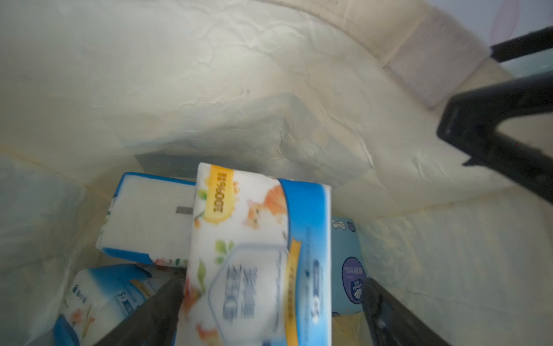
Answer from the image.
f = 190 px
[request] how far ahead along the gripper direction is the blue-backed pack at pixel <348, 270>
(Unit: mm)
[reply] The blue-backed pack at pixel <348, 270>: 90 millimetres.
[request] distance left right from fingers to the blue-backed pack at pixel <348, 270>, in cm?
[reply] Maybe 8.7 centimetres to the right.
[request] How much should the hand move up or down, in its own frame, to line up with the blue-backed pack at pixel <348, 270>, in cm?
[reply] Move 10.3 centimetres down.
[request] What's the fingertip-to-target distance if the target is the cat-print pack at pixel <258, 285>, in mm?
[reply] Estimated at 11 millimetres.
